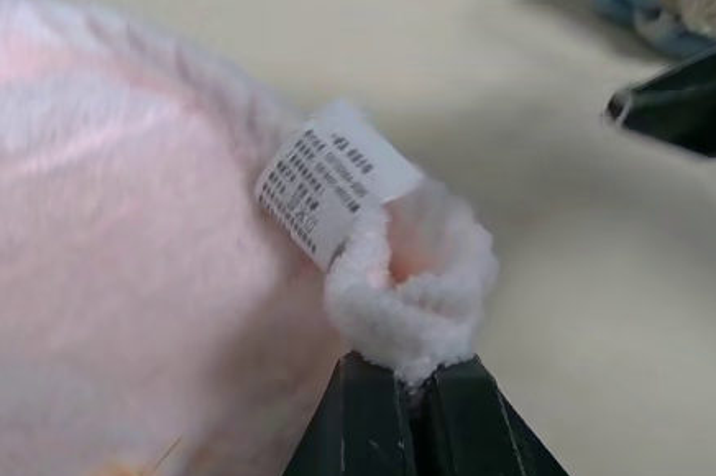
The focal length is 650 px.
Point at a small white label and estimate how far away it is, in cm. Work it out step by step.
Location: (332, 186)
Edge pixels: (284, 226), (379, 136)
Size in pixels = sqrt((379 - 284)^2 + (226 - 136)^2) = 131 px
True size ≈ 2.3 cm
Depth = focal length * true size / size in pixels = 650 * 2.3 / 131 = 11.4 cm
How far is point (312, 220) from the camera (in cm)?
11.0
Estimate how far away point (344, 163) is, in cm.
10.9
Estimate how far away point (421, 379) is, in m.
0.08
